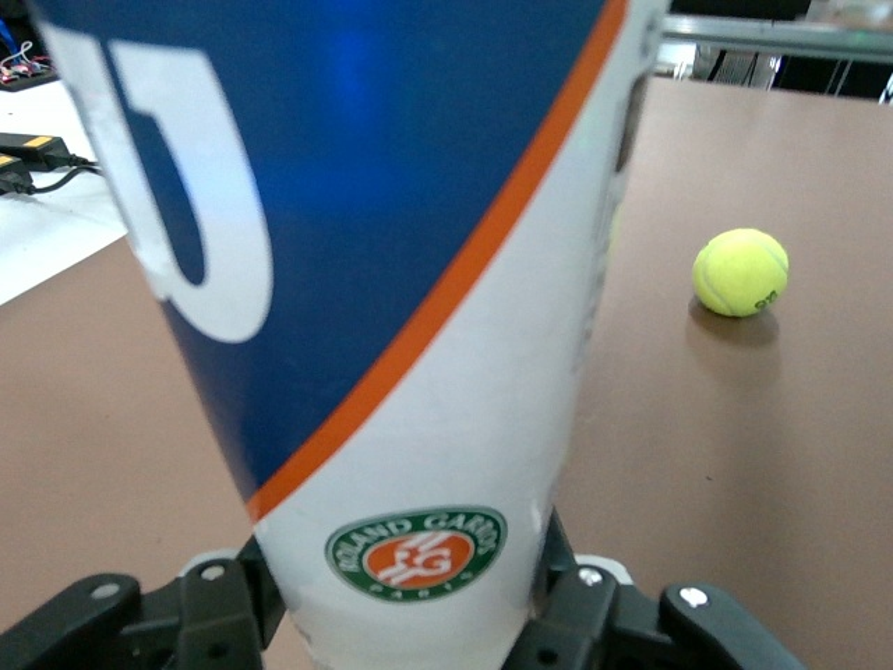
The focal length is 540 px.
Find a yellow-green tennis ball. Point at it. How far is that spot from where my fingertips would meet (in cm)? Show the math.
Where the fingertips would meet: pixel (417, 545), depth ≈ 16.4 cm
Yellow-green tennis ball: pixel (740, 272), depth ≈ 42.5 cm
Forward = object depth − fingertip depth = 42.5 − 16.4 = 26.1 cm
Right of the fingertips ≈ 23.9 cm
Down from the fingertips ≈ -11.6 cm
Total distance = √(forward² + right² + down²) = √(26.1² + 23.9² + (-11.6)²) = 37.2 cm
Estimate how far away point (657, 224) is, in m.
0.588
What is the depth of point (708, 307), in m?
0.463
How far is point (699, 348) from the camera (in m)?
0.428
